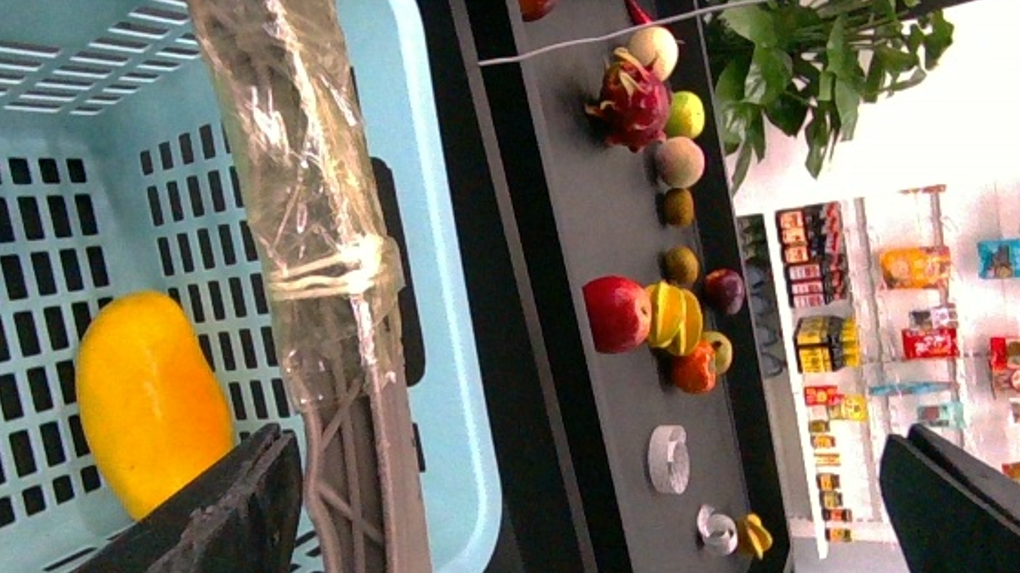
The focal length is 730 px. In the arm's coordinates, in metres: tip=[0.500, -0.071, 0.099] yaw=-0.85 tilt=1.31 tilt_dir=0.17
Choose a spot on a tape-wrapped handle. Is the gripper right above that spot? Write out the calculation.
Tape-wrapped handle: at (300, 225)
Spot straight below the gripper: (420, 478)
Offset right in the image ≈ -0.031 m
Offset up in the image ≈ 0.028 m
Image right, in the arm's axes = (cos(yaw), sin(yaw)) = (cos(-0.85), sin(-0.85)) = (0.660, -0.751)
Image up, in the arm's axes = (-sin(yaw), cos(yaw)) = (0.751, 0.660)
Move = offset right × image right + offset up × image up = -0.031 × (0.660, -0.751) + 0.028 × (0.751, 0.660) = (0.001, 0.042) m
New position = tip + move = (0.500, -0.071) + (0.001, 0.042) = (0.501, -0.029) m
Length of the move = √(0.001² + 0.042²) = 0.042 m
Lined up (within 0.02 m)? 0.042 ≥ 0.02, so no
